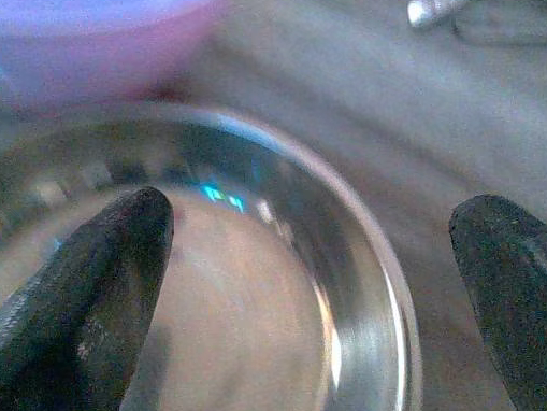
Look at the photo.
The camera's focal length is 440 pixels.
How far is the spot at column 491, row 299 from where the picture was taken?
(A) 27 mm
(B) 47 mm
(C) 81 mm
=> (C) 81 mm
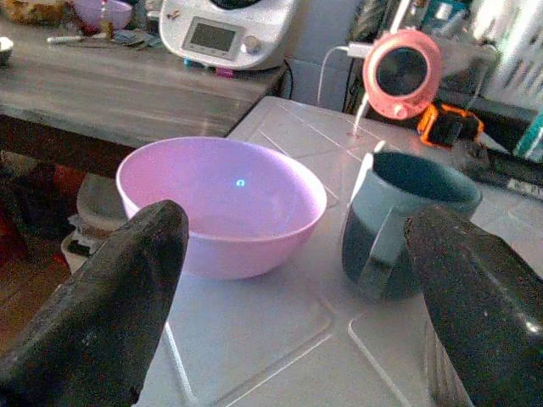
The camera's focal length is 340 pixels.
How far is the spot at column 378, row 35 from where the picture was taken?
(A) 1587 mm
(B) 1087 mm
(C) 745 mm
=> (C) 745 mm
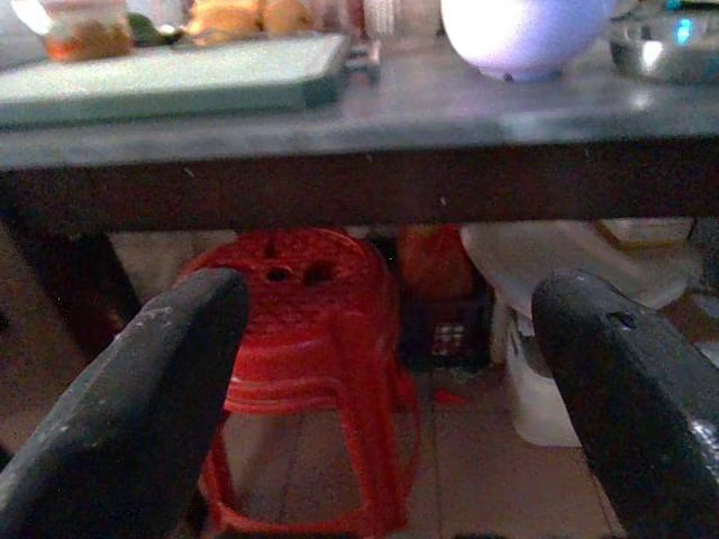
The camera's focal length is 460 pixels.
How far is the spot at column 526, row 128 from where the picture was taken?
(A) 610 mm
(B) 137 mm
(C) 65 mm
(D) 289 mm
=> (D) 289 mm
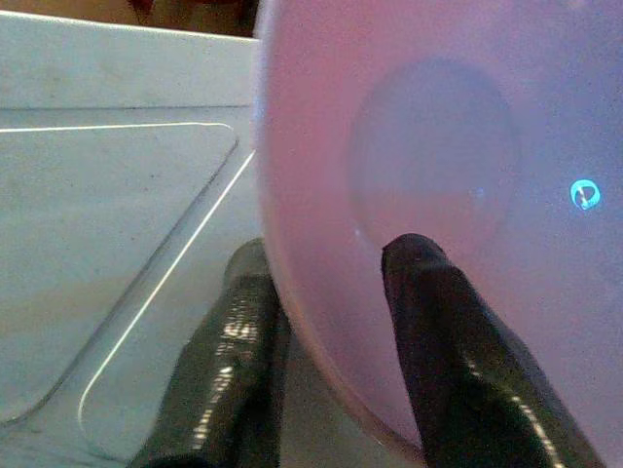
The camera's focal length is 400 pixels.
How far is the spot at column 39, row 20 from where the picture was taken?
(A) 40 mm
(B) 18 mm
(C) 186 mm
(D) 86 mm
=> (D) 86 mm
